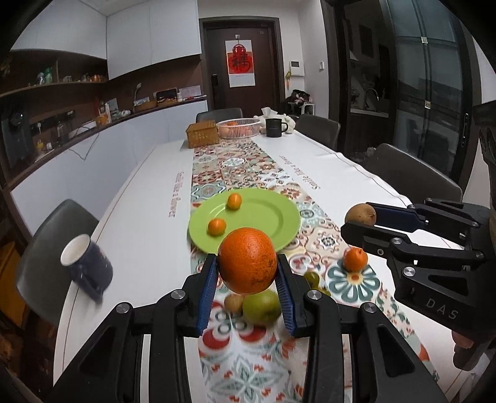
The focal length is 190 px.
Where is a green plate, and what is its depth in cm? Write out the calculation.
Location: (266, 210)
Endpoints: (189, 222), (299, 218)
Span in the image = √((299 - 189)² + (222 - 218)²) = 110 px
Real span ≈ 21.7 cm
Distance from the camera = focal length · real span / span in the image = 190 · 21.7 / 110 = 37.5 cm
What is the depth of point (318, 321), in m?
0.06
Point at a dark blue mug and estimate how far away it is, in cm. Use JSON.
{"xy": [90, 269], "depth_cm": 22.8}
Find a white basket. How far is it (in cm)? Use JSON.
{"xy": [247, 126], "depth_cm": 91.9}
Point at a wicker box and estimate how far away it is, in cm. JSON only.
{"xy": [202, 133], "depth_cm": 86.9}
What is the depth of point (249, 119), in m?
1.08
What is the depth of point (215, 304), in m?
0.24
